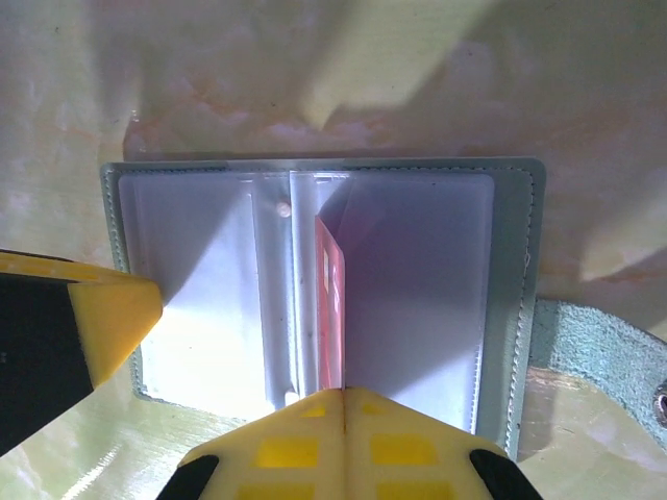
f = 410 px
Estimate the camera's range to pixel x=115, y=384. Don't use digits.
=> twenty centimetres
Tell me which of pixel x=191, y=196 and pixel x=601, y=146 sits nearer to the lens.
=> pixel x=601, y=146
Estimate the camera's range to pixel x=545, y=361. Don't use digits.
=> twelve centimetres
